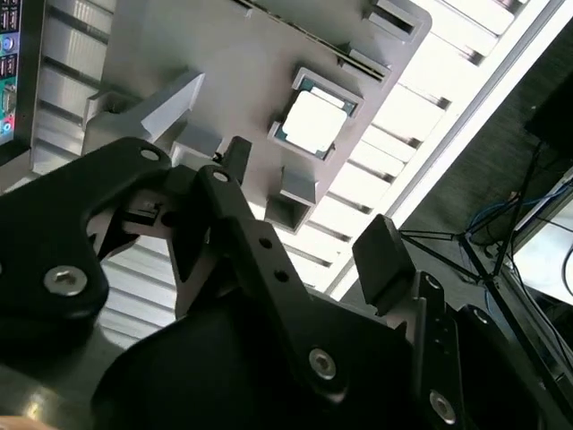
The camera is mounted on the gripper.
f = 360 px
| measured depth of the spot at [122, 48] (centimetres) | 28.0 |
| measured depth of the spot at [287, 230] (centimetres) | 31.9 |
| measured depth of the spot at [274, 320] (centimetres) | 6.8 |
